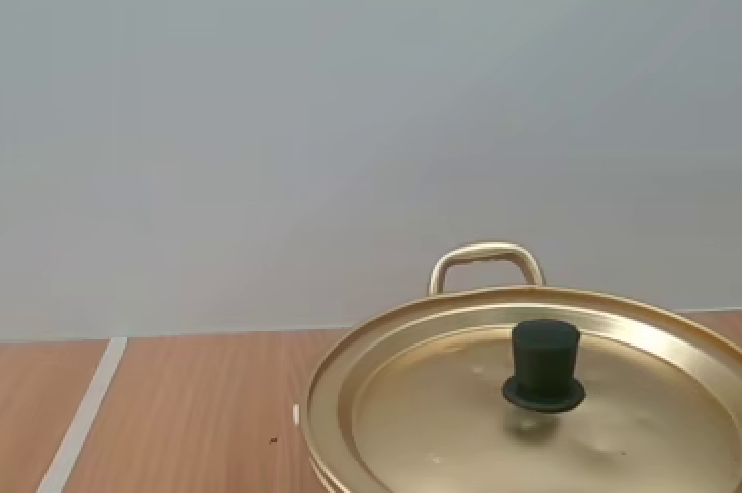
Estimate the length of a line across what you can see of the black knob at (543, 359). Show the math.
Physical span ≈ 3.3 cm
Opposite edges: (543, 320), (543, 415)
Span in the image = 415 − 320 = 95 px
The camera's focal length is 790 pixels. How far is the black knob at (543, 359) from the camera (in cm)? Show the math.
Distance = focal length × physical span / span in the image = 790 × 3.3 / 95 = 27.4 cm
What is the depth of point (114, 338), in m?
0.500
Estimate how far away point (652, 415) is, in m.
0.266
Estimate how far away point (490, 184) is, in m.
0.443
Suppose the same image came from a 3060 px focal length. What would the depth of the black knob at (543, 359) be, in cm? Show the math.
Distance = focal length × physical span / span in the image = 3060 × 3.3 / 95 = 106.3 cm
